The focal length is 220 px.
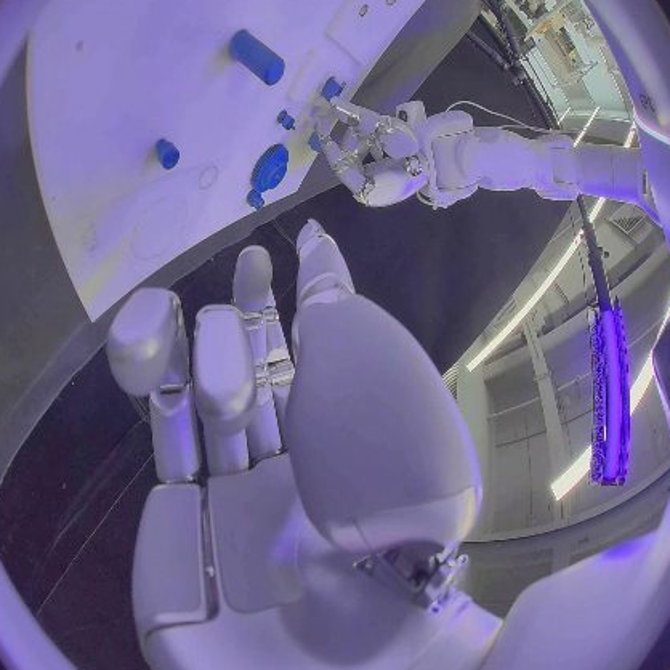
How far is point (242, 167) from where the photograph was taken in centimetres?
20.4

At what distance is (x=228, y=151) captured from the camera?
0.163m

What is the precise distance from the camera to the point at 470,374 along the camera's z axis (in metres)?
2.143

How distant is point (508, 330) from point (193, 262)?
103.49 inches

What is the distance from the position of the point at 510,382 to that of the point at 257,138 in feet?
10.182

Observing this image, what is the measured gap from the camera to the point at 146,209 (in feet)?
0.402

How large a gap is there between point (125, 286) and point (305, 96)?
25.2cm

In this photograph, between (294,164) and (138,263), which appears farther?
(294,164)

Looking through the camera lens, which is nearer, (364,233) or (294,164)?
(294,164)

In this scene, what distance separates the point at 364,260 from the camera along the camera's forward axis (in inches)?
44.11

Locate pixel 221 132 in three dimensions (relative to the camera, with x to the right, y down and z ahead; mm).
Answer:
(-94, -137, 135)

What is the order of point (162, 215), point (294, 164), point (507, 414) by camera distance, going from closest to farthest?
point (162, 215) → point (294, 164) → point (507, 414)

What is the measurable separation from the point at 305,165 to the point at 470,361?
2409 millimetres

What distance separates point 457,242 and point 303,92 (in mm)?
1091

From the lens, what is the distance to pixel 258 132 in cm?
18.1

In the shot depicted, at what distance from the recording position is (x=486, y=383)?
234.3 cm

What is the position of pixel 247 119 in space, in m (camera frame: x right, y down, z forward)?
(-0.080, -0.162, 0.152)

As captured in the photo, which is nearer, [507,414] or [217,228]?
[217,228]

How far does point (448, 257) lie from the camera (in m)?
1.043

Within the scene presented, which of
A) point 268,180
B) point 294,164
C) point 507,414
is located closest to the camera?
point 268,180

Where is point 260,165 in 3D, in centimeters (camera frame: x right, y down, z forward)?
(-8.8, -16.4, 22.0)

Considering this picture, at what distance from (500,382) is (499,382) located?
0.070ft

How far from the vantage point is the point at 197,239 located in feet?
0.741
